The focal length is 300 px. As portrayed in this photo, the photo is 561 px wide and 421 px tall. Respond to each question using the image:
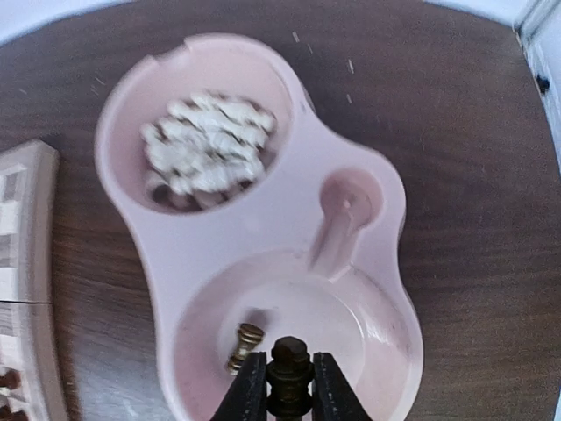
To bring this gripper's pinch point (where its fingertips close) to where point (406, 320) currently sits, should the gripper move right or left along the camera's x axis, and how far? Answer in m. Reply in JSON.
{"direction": "right", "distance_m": 0.060}

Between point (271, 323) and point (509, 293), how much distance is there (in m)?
0.185

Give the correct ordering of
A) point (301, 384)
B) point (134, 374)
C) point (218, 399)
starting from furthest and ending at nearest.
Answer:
point (134, 374) > point (218, 399) > point (301, 384)

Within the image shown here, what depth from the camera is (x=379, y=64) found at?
23.5 cm

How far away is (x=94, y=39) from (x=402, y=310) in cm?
40.9

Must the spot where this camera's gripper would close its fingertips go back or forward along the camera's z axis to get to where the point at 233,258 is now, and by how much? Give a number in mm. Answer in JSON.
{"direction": "forward", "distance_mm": 55}

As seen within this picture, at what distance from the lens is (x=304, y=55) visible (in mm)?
240

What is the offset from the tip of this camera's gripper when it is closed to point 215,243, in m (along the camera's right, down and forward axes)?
(-0.037, -0.036, 0.057)

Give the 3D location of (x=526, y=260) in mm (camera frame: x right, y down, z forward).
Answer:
(198, 43, 186)

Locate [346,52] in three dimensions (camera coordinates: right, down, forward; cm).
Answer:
(5.6, -14.0, 24.0)

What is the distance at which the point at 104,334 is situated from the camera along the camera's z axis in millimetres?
185

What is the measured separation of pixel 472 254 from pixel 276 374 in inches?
7.08

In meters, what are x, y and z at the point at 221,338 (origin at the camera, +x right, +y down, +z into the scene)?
(-0.040, 0.083, 0.174)

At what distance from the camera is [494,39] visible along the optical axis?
0.248m

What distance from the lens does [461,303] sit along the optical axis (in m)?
0.181

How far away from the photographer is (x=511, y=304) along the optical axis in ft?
0.583

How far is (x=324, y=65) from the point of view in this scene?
23.6 centimetres

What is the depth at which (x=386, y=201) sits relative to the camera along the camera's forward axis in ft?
0.497

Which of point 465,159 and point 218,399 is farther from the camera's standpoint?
point 465,159

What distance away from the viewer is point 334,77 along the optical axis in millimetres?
232

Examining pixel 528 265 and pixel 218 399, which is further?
pixel 528 265

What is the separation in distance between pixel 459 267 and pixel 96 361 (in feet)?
0.937

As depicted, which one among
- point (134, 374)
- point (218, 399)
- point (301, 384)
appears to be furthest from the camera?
point (134, 374)

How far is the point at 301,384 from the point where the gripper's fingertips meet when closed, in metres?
0.011

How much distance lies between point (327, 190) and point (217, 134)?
0.303 feet

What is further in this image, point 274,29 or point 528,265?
point 274,29

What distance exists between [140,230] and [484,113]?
28.8cm
